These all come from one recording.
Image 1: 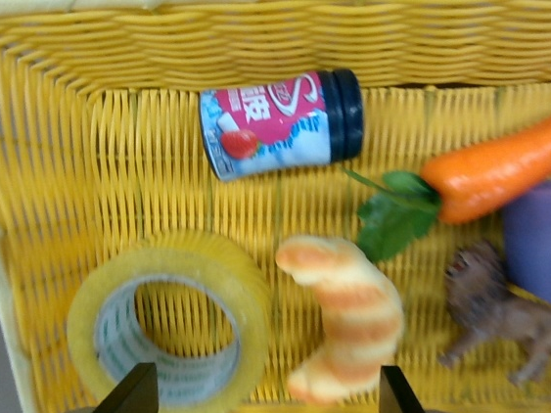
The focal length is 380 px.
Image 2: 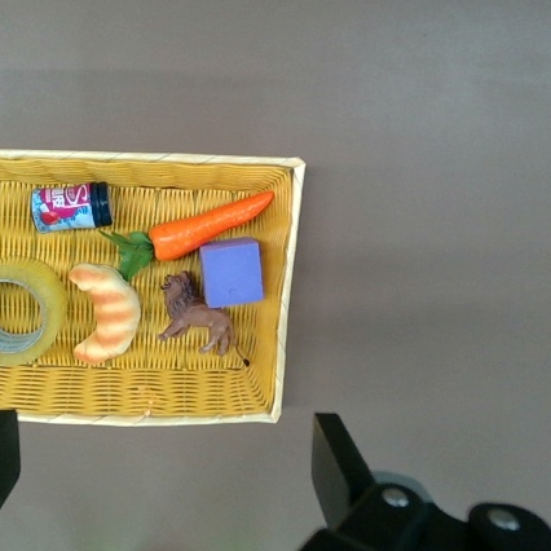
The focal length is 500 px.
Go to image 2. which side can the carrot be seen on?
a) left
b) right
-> a) left
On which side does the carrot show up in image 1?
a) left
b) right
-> b) right
